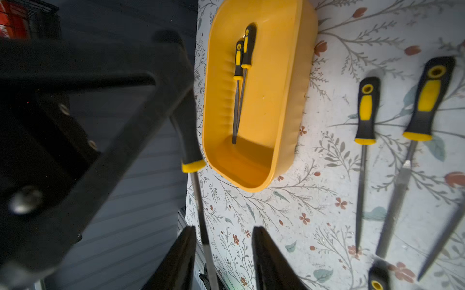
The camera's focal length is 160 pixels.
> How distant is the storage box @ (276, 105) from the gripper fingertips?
The gap is 0.21 m.
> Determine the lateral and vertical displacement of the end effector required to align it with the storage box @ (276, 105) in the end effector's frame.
It's 0.08 m to the right and 0.02 m up in the gripper's frame.
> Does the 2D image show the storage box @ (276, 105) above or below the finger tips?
In the 2D image, the storage box @ (276, 105) is above the finger tips.
